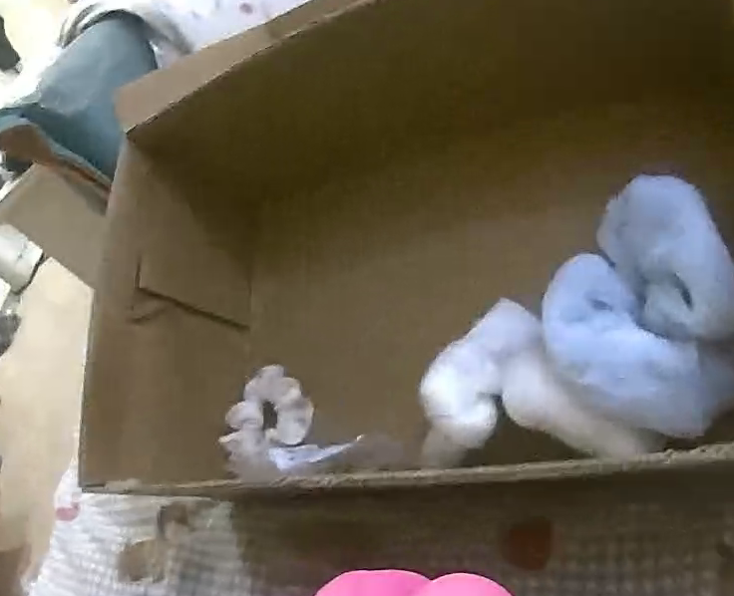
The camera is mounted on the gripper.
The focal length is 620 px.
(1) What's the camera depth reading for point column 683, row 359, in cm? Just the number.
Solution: 17.9
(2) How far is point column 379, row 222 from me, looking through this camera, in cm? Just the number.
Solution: 32.2
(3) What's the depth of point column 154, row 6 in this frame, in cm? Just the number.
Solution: 72.8
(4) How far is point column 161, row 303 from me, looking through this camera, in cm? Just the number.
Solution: 30.1
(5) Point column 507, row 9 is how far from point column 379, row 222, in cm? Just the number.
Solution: 13.3
